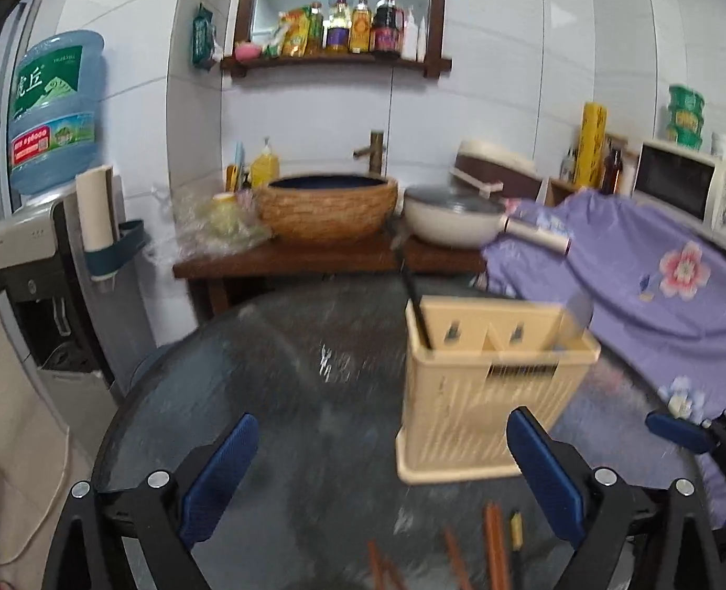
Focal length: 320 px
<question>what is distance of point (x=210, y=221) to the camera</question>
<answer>I'd say 75.0 centimeters.</answer>
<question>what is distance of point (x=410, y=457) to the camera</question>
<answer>I'd say 24.9 centimeters.</answer>
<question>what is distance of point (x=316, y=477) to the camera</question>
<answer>I'd say 26.7 centimeters.</answer>
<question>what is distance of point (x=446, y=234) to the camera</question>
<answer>I'd say 77.1 centimeters.</answer>
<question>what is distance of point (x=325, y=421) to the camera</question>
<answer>I'd say 33.0 centimeters.</answer>
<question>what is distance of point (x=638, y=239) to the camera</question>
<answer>I'd say 67.9 centimeters.</answer>
